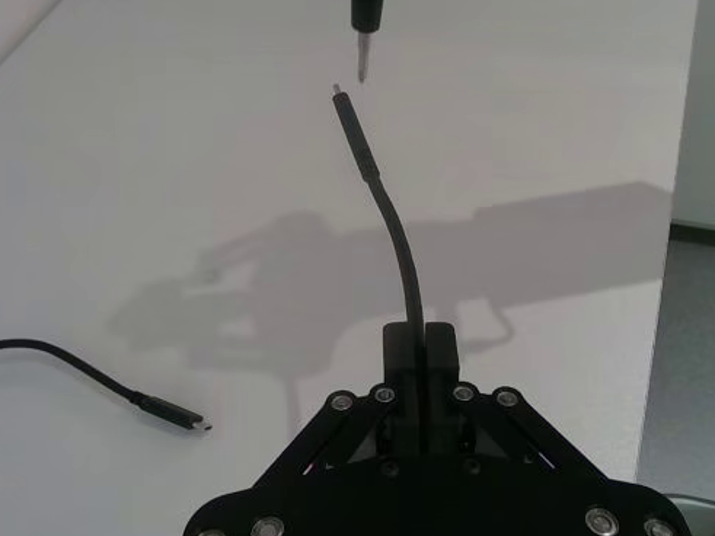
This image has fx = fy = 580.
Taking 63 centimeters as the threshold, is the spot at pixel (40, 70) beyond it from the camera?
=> no
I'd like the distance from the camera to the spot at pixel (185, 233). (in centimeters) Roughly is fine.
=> ~34 centimeters
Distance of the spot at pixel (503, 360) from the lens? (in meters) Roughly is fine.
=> ~0.28 meters
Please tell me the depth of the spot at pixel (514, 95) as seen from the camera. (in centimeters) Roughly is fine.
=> ~40 centimeters
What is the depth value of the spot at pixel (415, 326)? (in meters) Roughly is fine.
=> ~0.17 meters
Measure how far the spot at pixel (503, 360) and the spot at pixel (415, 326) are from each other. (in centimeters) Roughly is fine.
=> ~13 centimeters
